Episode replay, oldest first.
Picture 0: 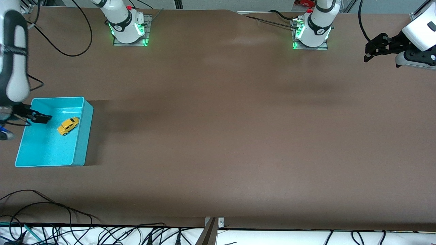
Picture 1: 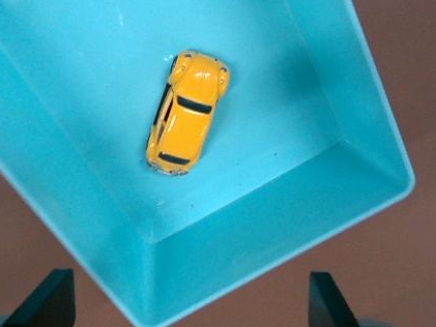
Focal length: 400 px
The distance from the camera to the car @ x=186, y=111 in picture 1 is 32 centimetres.
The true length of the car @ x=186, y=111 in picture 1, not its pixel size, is 11 centimetres.
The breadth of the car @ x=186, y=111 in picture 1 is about 4 centimetres.
